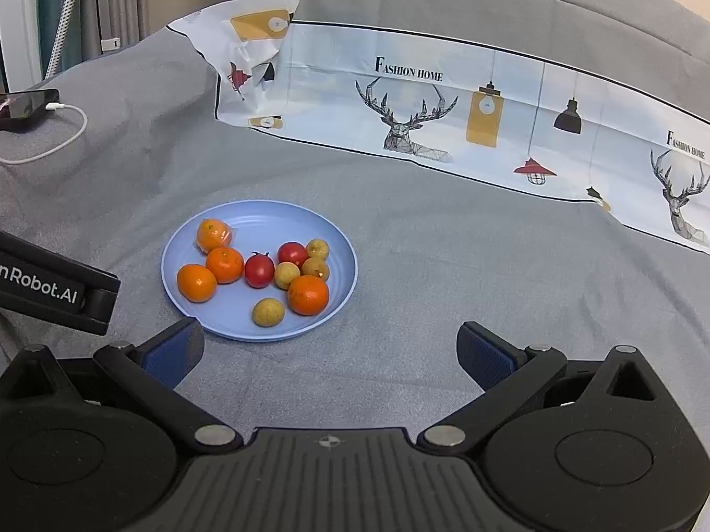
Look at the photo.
### What is the depth value of the orange @ (196,282)? Tell me briefly.
The depth of the orange @ (196,282) is 342mm.

### Could you estimate how far the round yellow fruit @ (286,272) is from the camera? Use a full sentence.
Relative to the camera, the round yellow fruit @ (286,272) sits at a depth of 373mm.

### Would you mind estimating how wide the blue plate is? Tell me briefly.
For the blue plate, the width is 194mm.

### I need to know which is nearer the camera, the blue plate or the small yellow fruit @ (269,310). Use a full sentence.
Between the blue plate and the small yellow fruit @ (269,310), the lens is nearest to the small yellow fruit.

